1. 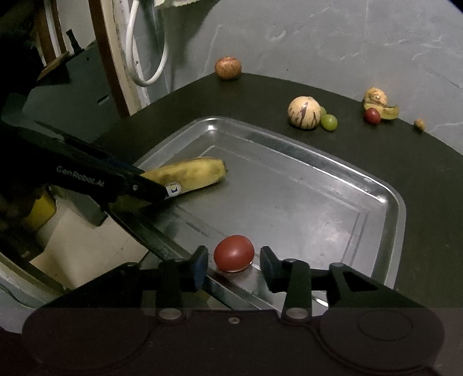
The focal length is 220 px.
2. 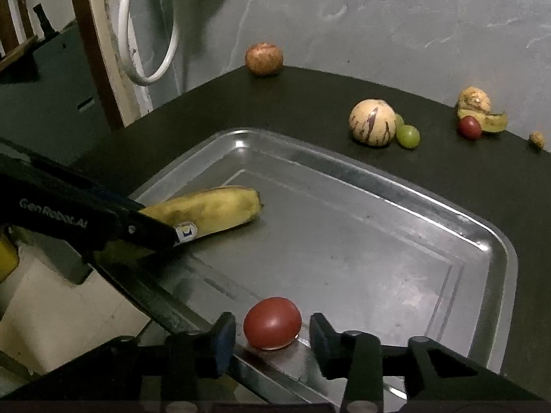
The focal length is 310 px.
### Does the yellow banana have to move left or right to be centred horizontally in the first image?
Left.

